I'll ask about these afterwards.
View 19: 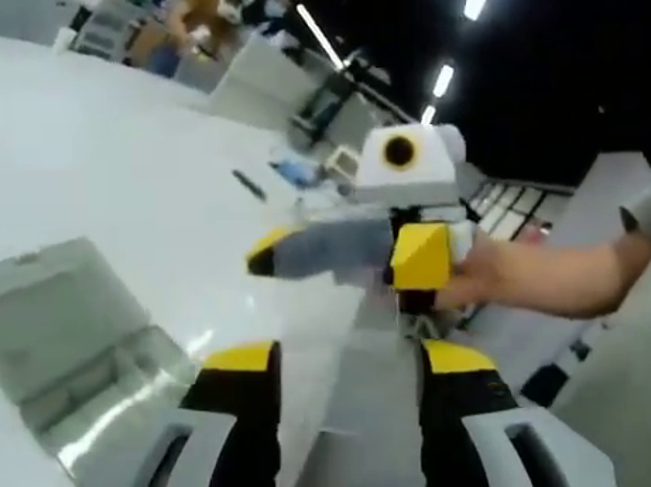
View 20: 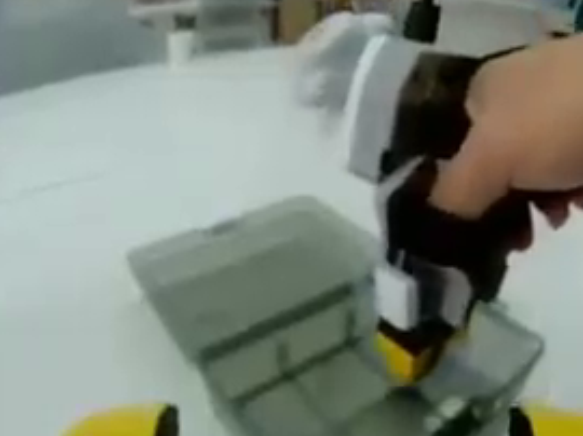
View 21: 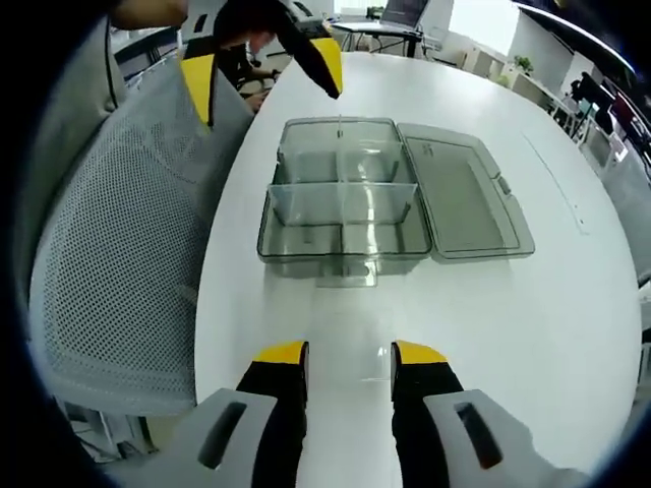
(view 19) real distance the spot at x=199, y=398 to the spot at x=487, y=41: 4.08 m.
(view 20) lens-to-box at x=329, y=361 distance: 0.28 m.
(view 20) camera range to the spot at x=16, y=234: 0.41 m.
